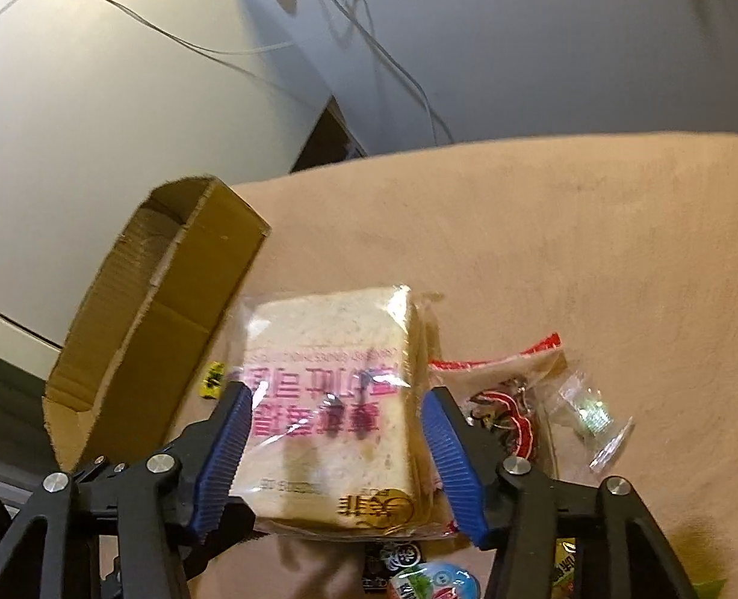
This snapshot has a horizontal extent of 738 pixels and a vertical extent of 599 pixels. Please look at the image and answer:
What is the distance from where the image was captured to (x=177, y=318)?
9.04 inches

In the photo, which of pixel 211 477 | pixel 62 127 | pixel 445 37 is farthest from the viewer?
pixel 445 37

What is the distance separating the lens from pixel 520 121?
581 mm

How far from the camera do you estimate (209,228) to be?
9.45 inches

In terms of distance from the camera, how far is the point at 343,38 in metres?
0.532

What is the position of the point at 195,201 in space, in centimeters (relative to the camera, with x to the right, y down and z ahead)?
(-15.9, -9.2, 30.9)

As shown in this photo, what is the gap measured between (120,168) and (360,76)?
1.517ft

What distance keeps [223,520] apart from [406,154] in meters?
0.238

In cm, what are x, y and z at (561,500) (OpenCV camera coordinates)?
(4.6, 4.6, 6.9)

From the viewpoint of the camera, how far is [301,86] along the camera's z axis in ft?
1.947

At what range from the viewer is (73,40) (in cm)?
25.3

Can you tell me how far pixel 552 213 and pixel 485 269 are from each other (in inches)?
1.85

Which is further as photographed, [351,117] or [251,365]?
[351,117]

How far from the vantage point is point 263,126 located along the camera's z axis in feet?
1.748

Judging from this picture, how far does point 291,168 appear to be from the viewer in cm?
59.5

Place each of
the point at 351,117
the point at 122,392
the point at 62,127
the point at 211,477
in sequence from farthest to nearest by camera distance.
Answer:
1. the point at 351,117
2. the point at 62,127
3. the point at 122,392
4. the point at 211,477

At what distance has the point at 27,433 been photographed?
332mm

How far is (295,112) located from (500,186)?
1.694 feet

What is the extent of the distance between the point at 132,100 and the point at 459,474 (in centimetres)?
50.3

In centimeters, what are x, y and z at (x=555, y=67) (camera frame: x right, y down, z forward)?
(31.0, -36.7, 45.3)

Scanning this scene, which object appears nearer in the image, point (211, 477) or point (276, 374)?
point (211, 477)

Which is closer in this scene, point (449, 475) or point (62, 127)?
point (449, 475)
